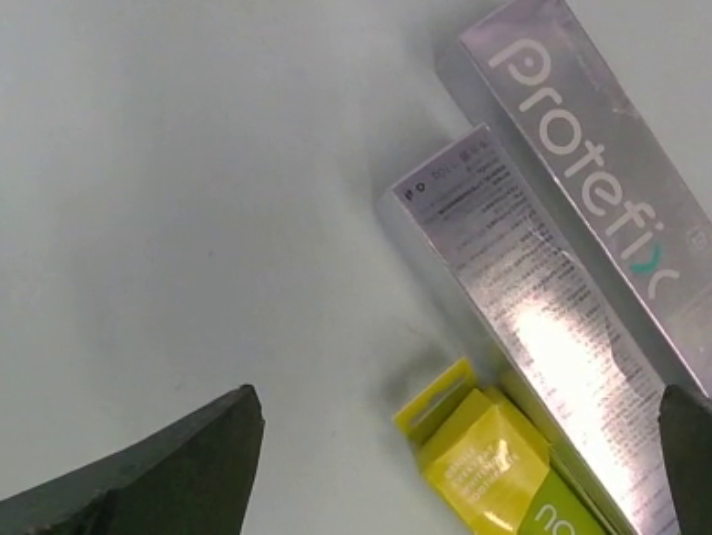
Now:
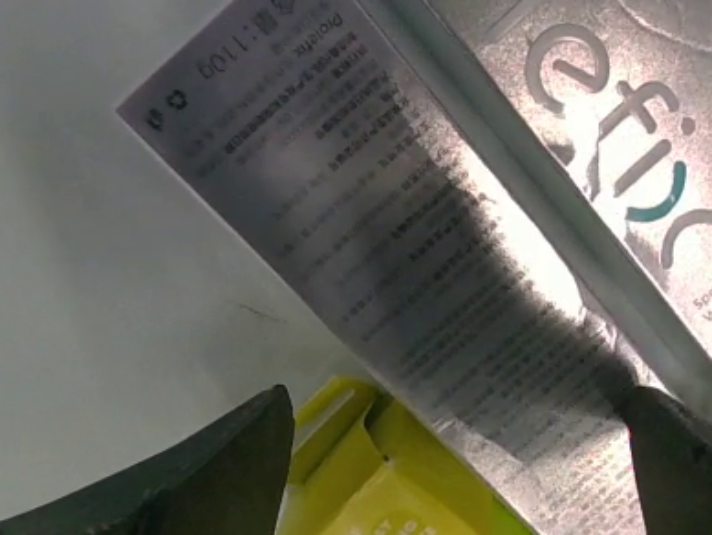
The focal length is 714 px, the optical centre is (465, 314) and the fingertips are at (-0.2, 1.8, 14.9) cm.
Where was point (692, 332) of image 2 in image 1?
[667, 337]
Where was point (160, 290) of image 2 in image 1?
[358, 308]
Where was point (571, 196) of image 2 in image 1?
[602, 256]
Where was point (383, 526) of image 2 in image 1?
[488, 449]
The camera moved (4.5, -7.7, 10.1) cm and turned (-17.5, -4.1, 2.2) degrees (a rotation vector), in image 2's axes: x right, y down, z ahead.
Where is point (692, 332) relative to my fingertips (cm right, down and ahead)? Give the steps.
In image 1: (667, 337)
Lens distortion: small
With the camera's turn undone = (667, 337) rotated by (17.5, 4.1, -2.2) degrees = (730, 102)
Shift in y = 102 − 332 = -230 px
Pixels from centre = 102 − 314 = -212 px
Depth = (focal length × move down − pixels from centre × move ahead) / shift = (714 × (-7.7) − (-212) × 10.1) / (-230) = (-5497.8 − (-2141.2)) / (-230) = -3356.6 / (-230) = 14.6 cm
Right of the camera = (x − centre x) × depth / focal length = (692 − 465) × 14.6 / 714 = 4.6 cm
Down from the camera = (y − centre y) × depth / focal length = (332 − 314) × 14.6 / 714 = 0.4 cm
From the fingertips = (right, down, depth) − fingertips = (4.6, 0.4, 14.6) − (-0.2, 1.8, 14.9) = (4.8, -1.4, -0.3) cm
Between the fingers? maybe
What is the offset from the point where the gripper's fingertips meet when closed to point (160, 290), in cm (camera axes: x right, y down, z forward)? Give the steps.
In image 1: (358, 308)
Lens distortion: small
With the camera's turn undone = (358, 308) rotated by (17.5, 4.1, -2.2) degrees = (402, 87)
Shift in x = 402 − 160 = 242 px
Pixels from centre = 402 − 465 = -63 px
Depth = (focal length × move right − pixels from centre × move ahead) / shift = (714 × 4.5 − (-63) × 10.1) / 242 = (3213 − (-636.3)) / 242 = 3849.3 / 242 = 15.9 cm
Right of the camera = (x − centre x) × depth / focal length = (160 − 465) × 15.9 / 714 = -6.8 cm
Down from the camera = (y − centre y) × depth / focal length = (290 − 314) × 15.9 / 714 = -0.5 cm
From the fingertips = (right, down, depth) − fingertips = (-6.8, -0.5, 15.9) − (-0.2, 1.8, 14.9) = (-6.6, -2.3, 1.0) cm
Between the fingers? no
